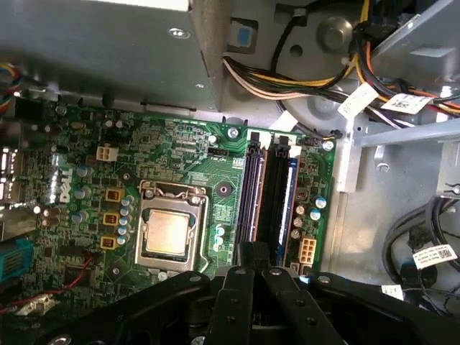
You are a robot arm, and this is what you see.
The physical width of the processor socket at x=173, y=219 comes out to 49 millimeters.
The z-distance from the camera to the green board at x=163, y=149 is 216 millimeters.
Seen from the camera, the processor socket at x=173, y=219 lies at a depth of 213 millimeters.
